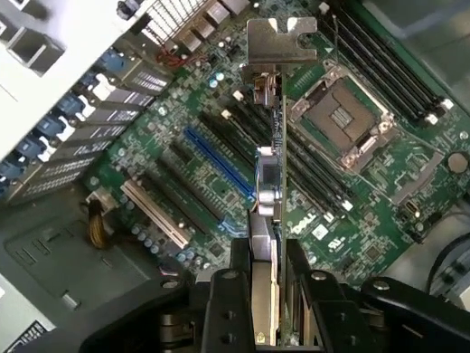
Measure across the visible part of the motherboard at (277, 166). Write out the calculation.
Actual span ≈ 30.4 cm
Edges: (184, 266), (396, 41)
Apparent span = √((396 - 184)² + (266 - 41)²) = 309 px
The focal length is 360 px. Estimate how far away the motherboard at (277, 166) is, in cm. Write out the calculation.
Distance = focal length × actual span / apparent span = 360 × 30.4 / 309 = 35.4 cm
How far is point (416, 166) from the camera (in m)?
0.35
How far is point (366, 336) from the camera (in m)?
0.07
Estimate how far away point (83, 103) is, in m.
0.24
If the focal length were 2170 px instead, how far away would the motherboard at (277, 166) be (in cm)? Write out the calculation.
Distance = focal length × actual span / apparent span = 2170 × 30.4 / 309 = 213.5 cm
